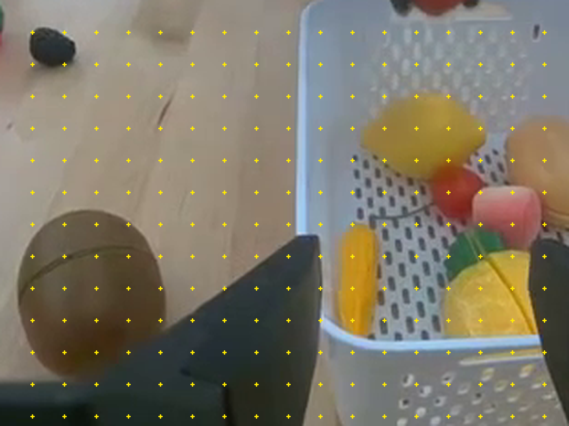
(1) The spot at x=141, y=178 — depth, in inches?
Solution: 13.1 inches.
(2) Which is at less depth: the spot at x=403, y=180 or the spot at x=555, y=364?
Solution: The spot at x=555, y=364.
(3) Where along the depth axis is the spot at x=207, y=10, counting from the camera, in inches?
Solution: 18.1 inches.
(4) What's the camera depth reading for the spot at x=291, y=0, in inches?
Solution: 18.2 inches.
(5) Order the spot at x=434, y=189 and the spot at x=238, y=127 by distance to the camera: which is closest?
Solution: The spot at x=434, y=189.
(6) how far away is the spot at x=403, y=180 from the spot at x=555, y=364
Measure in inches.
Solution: 8.7 inches.
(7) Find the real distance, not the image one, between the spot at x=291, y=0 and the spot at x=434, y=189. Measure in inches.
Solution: 9.7 inches.
